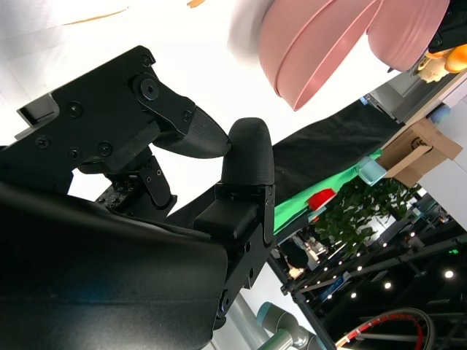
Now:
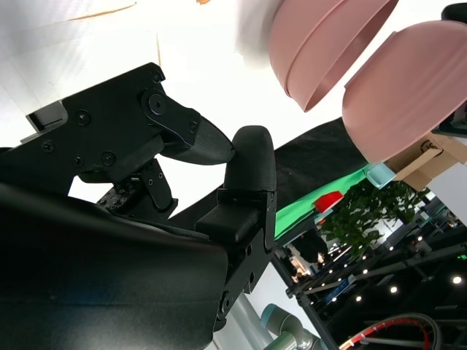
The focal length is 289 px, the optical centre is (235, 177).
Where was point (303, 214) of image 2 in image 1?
[297, 212]
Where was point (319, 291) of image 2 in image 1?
[314, 289]
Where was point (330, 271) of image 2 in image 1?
[325, 269]
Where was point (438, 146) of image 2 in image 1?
[428, 142]
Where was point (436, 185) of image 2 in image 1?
[427, 181]
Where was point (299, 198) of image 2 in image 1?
[292, 196]
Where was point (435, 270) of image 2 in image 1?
[428, 266]
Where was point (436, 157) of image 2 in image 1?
[426, 153]
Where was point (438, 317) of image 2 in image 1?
[431, 311]
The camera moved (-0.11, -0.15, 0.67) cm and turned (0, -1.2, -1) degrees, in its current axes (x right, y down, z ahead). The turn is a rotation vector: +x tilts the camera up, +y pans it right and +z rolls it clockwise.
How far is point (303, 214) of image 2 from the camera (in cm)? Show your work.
Same point in image 1: (297, 212)
Lens distortion: small
With the camera's turn undone = (297, 212) rotated by (0, 1.2, 1) degrees = (303, 213)
Disparity in y = 213 - 214 = -1 px, too small to triangulate
Depth by eye ≈ 97.7 cm
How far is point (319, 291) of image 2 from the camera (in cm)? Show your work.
Same point in image 1: (314, 289)
Lens distortion: small
With the camera's turn undone = (314, 289) rotated by (0, 1.2, 1) degrees = (319, 291)
Disparity in x = 319 - 319 = 0 px, too small to triangulate
Depth by eye ≈ 465.0 cm
